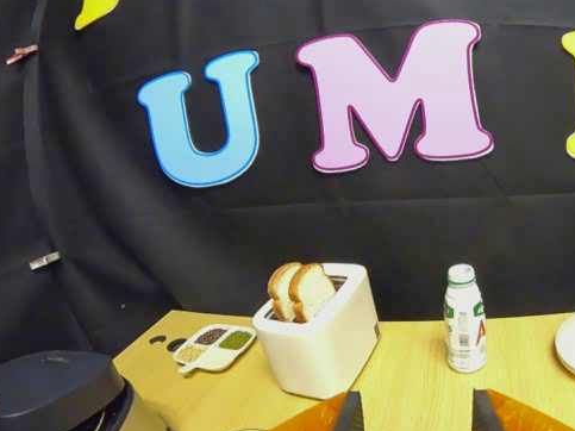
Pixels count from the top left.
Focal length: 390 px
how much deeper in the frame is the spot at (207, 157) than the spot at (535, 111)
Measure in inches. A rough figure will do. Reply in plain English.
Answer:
Just about 9 in.
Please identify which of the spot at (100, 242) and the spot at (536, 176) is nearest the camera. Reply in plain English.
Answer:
The spot at (536, 176), I think.
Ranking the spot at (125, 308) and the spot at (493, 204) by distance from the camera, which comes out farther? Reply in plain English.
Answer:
The spot at (125, 308) is further.
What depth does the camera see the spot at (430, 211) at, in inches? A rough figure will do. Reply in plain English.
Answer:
The depth is 30 in.
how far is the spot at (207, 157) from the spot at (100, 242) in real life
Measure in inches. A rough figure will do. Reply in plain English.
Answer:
Straight line: 17 in.
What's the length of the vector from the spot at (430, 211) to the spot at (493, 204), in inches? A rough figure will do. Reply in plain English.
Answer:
About 5 in apart.
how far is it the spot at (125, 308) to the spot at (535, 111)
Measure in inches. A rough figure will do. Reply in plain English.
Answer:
About 46 in, straight-line.
